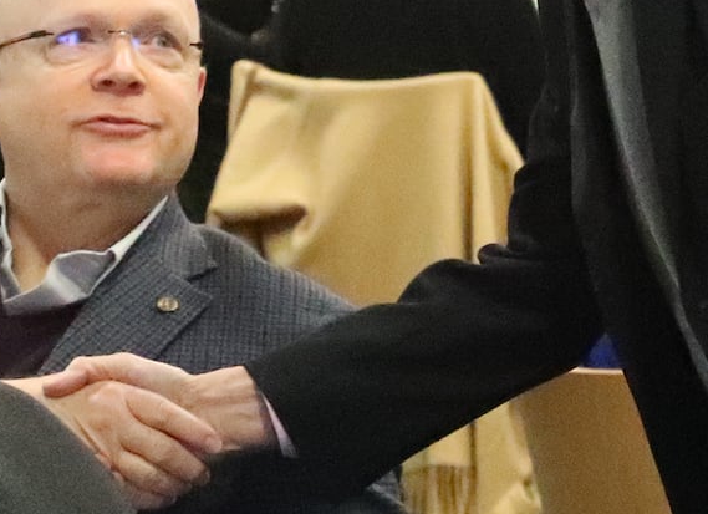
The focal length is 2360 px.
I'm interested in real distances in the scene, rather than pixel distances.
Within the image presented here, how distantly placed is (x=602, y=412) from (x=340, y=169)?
146cm

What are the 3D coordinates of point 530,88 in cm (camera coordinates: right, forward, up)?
(32, 428, 30)

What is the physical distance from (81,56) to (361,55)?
1788mm

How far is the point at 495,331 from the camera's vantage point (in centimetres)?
213

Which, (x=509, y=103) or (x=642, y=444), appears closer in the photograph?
(x=642, y=444)

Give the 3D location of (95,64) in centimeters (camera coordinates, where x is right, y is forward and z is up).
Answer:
(-27, 250, 20)

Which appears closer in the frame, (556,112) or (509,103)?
(556,112)

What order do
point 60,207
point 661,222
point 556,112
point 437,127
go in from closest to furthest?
point 661,222
point 556,112
point 60,207
point 437,127

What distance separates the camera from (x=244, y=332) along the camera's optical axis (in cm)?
235

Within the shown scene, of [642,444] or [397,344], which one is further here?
[642,444]

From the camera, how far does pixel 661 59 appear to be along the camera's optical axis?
5.58ft

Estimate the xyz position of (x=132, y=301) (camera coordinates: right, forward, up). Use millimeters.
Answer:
(-221, 2360, -45)

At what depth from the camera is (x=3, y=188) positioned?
256 centimetres

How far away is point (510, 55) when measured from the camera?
4.26 metres

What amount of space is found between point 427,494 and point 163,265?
84.4 inches

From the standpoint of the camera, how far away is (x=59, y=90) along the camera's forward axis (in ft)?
8.14

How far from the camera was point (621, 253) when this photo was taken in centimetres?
183

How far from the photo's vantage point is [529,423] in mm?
2963

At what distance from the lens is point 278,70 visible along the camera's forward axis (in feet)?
14.5

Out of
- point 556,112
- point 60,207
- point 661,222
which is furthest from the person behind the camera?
point 60,207

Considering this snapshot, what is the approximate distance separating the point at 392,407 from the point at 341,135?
83.8 inches

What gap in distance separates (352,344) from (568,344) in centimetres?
20

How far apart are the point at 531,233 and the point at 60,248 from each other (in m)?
0.61
